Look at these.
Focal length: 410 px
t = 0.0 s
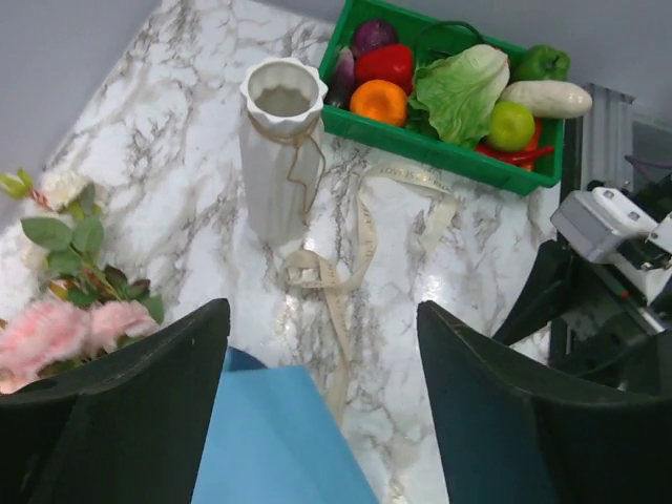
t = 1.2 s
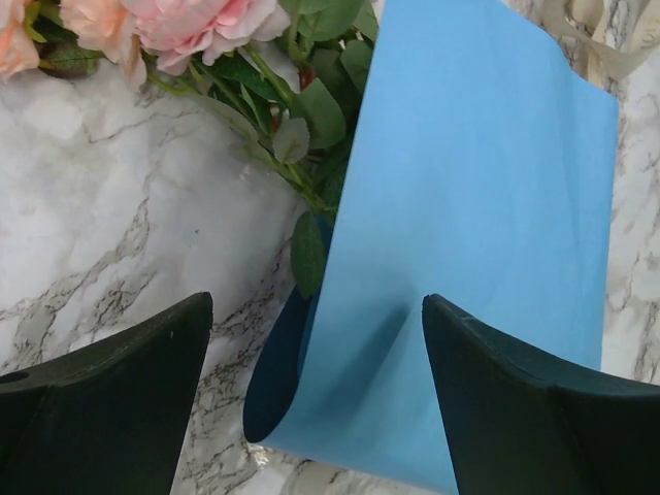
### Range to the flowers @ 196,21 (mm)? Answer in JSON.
{"result_mm": 163}

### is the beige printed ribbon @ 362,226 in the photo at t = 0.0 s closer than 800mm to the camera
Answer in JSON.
{"result": true}

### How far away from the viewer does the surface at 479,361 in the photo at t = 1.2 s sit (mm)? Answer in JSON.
{"result_mm": 95}

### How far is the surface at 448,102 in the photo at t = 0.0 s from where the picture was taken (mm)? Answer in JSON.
{"result_mm": 542}

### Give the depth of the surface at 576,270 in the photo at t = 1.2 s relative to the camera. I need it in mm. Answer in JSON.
{"result_mm": 220}

